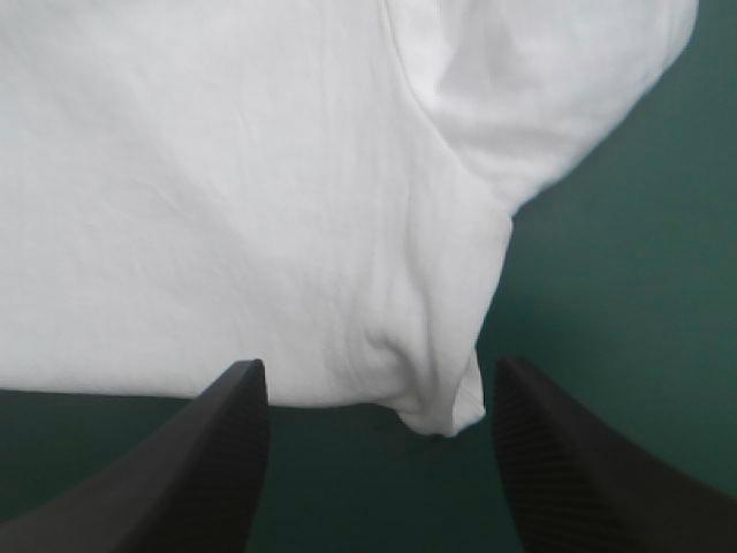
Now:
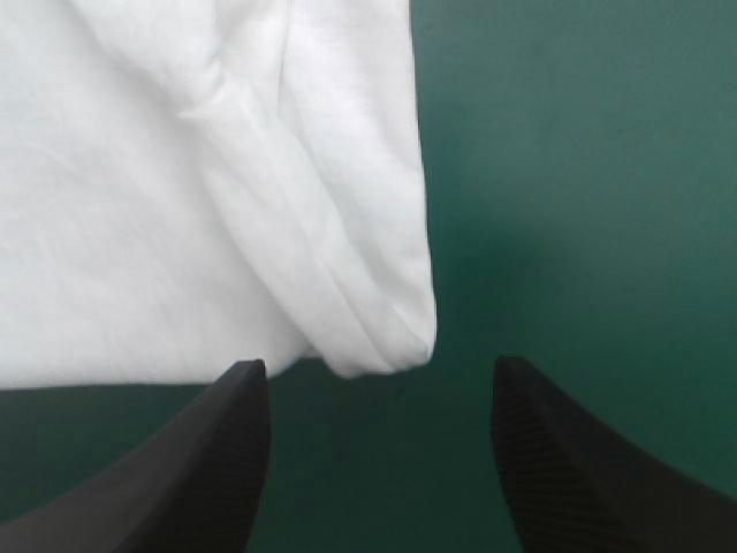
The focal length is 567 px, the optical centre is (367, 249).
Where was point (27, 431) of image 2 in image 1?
[95, 440]
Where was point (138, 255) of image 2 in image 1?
[219, 283]
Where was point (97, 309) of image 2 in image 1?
[176, 329]
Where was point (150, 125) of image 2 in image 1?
[245, 170]
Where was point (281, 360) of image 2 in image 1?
[335, 391]
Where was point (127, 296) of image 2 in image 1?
[203, 320]
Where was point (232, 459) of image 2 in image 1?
on the gripper
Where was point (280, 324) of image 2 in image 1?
[337, 356]
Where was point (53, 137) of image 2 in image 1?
[162, 176]
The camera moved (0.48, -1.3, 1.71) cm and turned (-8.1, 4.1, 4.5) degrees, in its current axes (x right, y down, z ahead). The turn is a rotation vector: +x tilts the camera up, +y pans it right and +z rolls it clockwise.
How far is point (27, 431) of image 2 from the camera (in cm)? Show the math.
Same point in image 1: (95, 440)
Lens distortion: small
Without the rotation = (95, 440) rotated by (8.1, -4.1, -4.5) degrees = (68, 381)
Shift in y = 381 - 431 = -50 px
Pixels from centre = 381 - 249 = 132 px
Depth = (focal length * move down - pixels from centre * move ahead) / shift = (567 * (-1.3) - 132 * 1.71) / (-50) = (-737.1 - 225.72) / (-50) = -962.82 / (-50) = 19.3 cm
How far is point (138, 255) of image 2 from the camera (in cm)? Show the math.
Same point in image 1: (219, 283)
Lens distortion: small
Without the rotation = (219, 283) rotated by (8.1, -4.1, -4.5) degrees = (175, 216)
Shift in y = 216 - 255 = -39 px
Pixels from centre = 216 - 249 = -33 px
Depth = (focal length * move down - pixels from centre * move ahead) / shift = (567 * (-1.3) - (-33) * 1.71) / (-39) = (-737.1 - (-56.43)) / (-39) = -680.67 / (-39) = 17.5 cm
